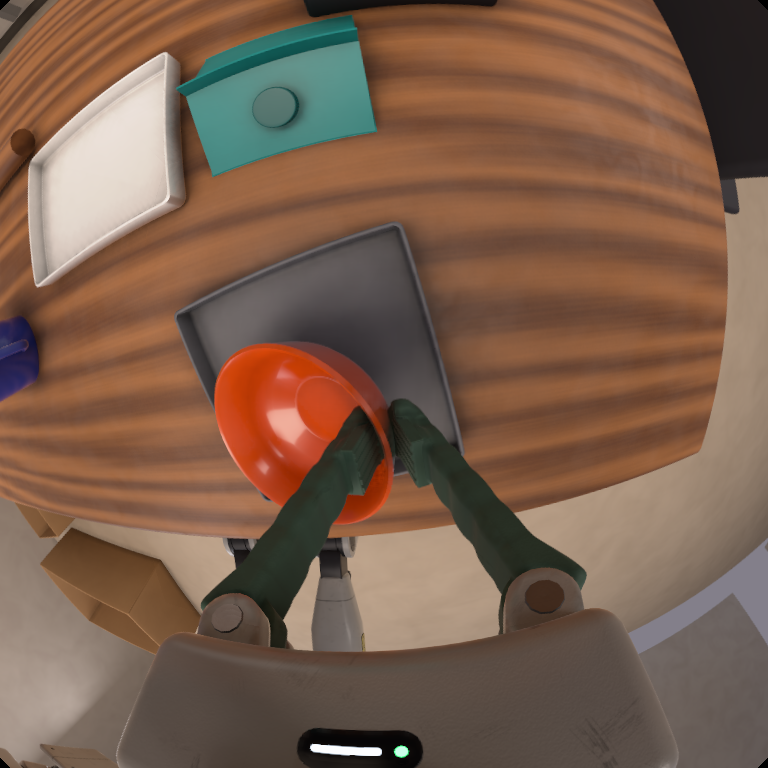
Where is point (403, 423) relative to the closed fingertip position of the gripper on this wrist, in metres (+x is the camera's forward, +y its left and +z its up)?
(-0.026, -0.008, 0.005)

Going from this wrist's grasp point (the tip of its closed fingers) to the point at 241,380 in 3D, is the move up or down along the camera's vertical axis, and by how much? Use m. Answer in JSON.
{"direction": "up", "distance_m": 0.026}

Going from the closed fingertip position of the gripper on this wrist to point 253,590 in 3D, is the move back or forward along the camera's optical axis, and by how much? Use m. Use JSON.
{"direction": "back", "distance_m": 0.103}

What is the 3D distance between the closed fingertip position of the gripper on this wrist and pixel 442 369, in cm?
6.7

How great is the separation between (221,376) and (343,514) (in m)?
0.111

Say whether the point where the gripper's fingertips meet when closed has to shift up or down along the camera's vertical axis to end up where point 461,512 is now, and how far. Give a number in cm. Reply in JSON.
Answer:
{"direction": "down", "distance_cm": 1.9}

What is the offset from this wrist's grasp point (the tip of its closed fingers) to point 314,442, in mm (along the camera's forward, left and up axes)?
(47, 50, -17)

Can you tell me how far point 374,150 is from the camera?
18.7cm

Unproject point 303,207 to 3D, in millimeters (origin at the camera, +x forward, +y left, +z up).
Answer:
(202, 57, 126)

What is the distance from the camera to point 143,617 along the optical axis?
1148 millimetres

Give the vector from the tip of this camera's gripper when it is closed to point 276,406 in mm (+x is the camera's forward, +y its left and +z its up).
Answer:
(40, 76, 8)

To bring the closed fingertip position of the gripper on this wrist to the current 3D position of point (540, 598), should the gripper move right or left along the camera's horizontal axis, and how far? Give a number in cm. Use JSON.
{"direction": "right", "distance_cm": 3.3}

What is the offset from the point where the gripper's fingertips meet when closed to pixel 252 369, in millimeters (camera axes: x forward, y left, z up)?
(11, 82, 33)

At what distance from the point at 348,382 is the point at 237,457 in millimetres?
113

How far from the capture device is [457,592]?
145.8 cm

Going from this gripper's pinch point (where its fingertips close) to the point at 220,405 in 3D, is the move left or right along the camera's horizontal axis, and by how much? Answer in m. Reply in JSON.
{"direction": "left", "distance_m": 0.103}

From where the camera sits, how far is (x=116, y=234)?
186mm

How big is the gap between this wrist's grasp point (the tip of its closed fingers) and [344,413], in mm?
40

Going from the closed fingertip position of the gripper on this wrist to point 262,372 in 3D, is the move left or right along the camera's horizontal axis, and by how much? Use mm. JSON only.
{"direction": "left", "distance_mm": 79}

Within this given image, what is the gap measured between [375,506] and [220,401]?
112 mm
